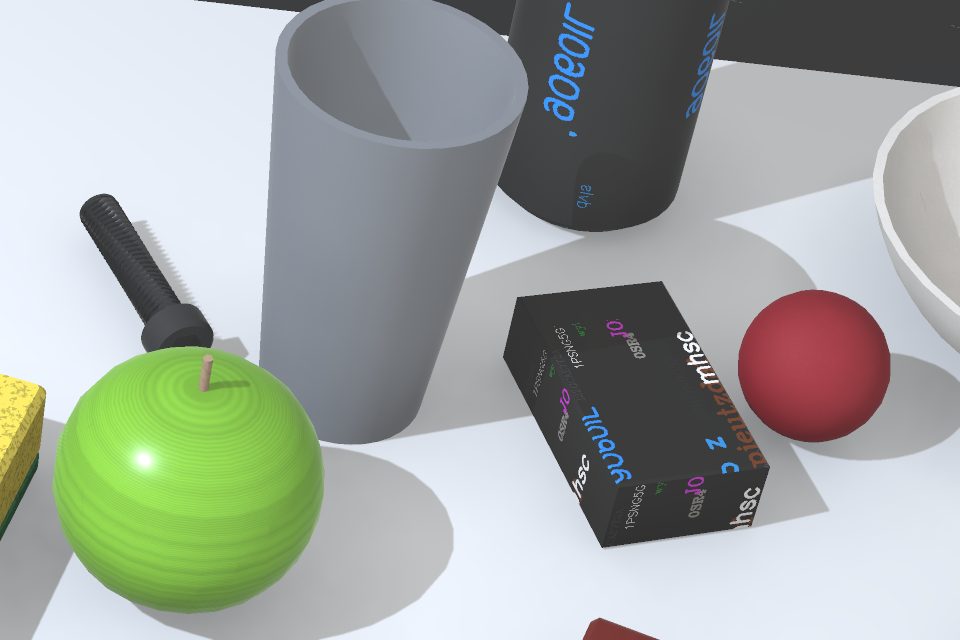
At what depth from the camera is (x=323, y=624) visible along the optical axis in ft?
2.714

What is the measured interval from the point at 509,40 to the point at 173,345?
0.143 m

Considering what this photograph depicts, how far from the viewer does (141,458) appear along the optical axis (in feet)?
2.565

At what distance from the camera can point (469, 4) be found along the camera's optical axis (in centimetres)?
120.2

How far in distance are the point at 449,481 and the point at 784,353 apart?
3.90 inches

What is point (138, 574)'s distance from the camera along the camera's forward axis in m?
0.790

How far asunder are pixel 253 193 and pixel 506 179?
0.248 ft

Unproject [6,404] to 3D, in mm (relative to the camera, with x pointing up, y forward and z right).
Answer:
(-22, 826, -121)

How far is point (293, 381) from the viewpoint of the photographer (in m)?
0.868

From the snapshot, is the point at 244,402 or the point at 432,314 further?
the point at 432,314

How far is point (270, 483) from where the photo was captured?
78.8cm

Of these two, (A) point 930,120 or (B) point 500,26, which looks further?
(B) point 500,26

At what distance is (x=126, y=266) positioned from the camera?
2.949 feet

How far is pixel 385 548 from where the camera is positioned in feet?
2.795

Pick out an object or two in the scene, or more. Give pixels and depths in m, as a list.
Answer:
- bolt (143, 279): 0.894 m
- box (634, 413): 0.872 m

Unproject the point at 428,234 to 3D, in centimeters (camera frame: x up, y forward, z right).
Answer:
(2.2, 82.5, -1.3)

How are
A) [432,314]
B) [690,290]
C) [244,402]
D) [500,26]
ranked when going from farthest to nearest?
[500,26], [690,290], [432,314], [244,402]

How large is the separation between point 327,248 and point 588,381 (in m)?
0.092
